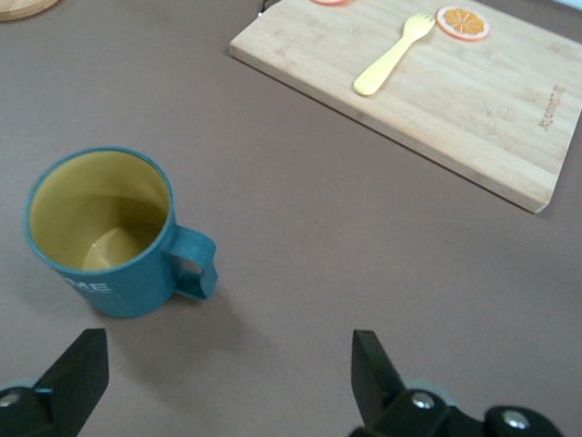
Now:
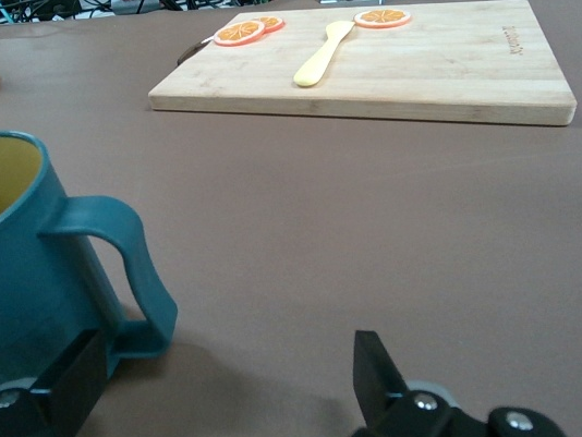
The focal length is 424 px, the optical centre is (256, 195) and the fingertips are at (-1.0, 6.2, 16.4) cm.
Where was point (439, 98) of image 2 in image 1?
[455, 154]
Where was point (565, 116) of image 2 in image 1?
[535, 208]
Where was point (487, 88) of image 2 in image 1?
[496, 160]
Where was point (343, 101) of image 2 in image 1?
[384, 124]
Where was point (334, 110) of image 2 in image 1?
[374, 126]
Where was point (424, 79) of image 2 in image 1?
[456, 126]
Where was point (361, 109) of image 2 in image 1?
[395, 135]
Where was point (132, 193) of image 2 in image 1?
[199, 148]
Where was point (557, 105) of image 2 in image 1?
[534, 199]
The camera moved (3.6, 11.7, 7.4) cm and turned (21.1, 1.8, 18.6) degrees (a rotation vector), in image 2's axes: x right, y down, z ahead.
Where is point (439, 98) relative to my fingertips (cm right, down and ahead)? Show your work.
Match in image 1: (455, 154)
Lens distortion: small
Without the rotation = (455, 154) rotated by (-21.1, -1.8, -18.6) degrees = (442, 250)
Shift in y = 250 - 98 = 152 px
Pixels from centre = 250 - 195 = 55 px
Depth = (focal length * move down - pixels from centre * move ahead) / shift = (424 * 11.7 - 55 * 7.4) / 152 = (4960.8 - 407) / 152 = 4553.8 / 152 = 30.0 cm
Right of the camera = (x - centre x) * depth / focal length = (439 - 256) * 30.0 / 424 = 12.9 cm
Down from the camera = (y - centre y) * depth / focal length = (98 - 195) * 30.0 / 424 = -6.9 cm
From the fingertips = (right, down, depth) - fingertips = (12.9, -6.9, 30.0) - (-1.0, 6.2, 16.4) = (13.9, -13.1, 13.6) cm
Between the fingers? no
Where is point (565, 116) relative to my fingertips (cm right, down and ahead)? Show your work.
Match in image 1: (535, 208)
Lens distortion: small
Without the rotation = (535, 208) rotated by (-21.1, -1.8, -18.6) degrees = (542, 275)
Shift in y = 275 - 116 = 159 px
Pixels from centre = 275 - 195 = 80 px
Depth = (focal length * move down - pixels from centre * move ahead) / shift = (424 * 11.7 - 80 * 7.4) / 159 = (4960.8 - 592) / 159 = 4368.8 / 159 = 27.5 cm
Right of the camera ~ 20.3 cm
Down from the camera ~ -5.2 cm
From the fingertips = (right, down, depth) - fingertips = (20.3, -5.2, 27.5) - (-1.0, 6.2, 16.4) = (21.3, -11.4, 11.1) cm
Between the fingers? no
